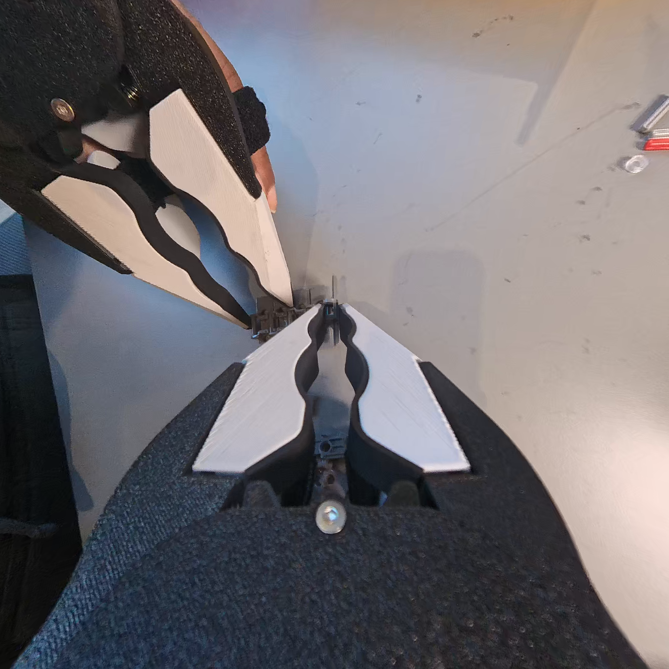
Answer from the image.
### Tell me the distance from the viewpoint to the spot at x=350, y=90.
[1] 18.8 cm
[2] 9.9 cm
1

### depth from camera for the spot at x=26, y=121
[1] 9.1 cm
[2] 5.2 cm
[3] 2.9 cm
1

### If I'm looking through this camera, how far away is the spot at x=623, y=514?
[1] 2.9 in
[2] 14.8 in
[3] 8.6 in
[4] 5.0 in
4

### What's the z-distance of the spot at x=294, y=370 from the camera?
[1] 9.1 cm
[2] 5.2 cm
1

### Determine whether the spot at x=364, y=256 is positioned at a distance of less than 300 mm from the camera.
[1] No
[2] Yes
2

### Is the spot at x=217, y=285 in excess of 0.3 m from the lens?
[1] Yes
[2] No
2

